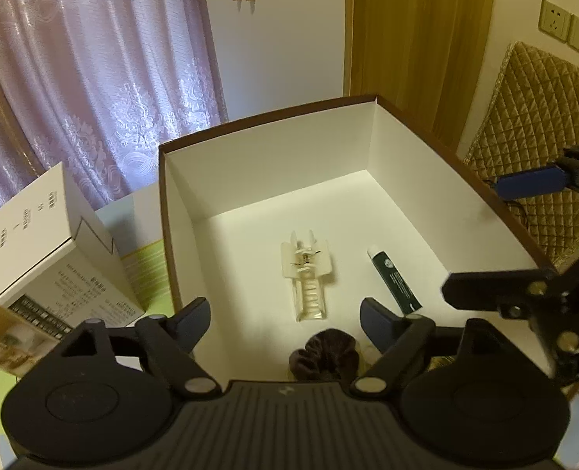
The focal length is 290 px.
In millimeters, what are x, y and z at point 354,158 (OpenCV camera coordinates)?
(84, -98, 359)

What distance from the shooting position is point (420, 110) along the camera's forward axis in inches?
23.12

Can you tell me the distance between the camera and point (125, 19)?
0.717m

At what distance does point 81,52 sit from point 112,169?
575 millimetres

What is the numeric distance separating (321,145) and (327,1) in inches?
11.24

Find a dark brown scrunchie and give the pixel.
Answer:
(325, 354)

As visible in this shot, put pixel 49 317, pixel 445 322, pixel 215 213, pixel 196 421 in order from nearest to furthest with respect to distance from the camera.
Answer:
pixel 196 421, pixel 49 317, pixel 445 322, pixel 215 213

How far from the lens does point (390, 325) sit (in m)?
0.109

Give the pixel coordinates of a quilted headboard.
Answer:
(538,112)

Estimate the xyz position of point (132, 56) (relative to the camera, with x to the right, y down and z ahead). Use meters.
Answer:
(-0.604, -0.687, 0.845)

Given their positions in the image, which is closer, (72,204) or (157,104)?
(72,204)

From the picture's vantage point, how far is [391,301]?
27.0 cm

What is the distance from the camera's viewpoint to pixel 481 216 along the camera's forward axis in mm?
211

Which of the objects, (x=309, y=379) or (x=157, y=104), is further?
(x=157, y=104)

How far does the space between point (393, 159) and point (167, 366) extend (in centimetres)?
31.8

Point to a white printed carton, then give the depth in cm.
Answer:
(45, 256), 15.9 cm

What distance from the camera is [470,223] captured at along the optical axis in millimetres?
227

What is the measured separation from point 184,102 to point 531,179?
49.87 inches

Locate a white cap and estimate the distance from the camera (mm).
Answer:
[373,250], 300 mm

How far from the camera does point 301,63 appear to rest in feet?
1.759

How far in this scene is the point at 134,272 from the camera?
11.93 inches
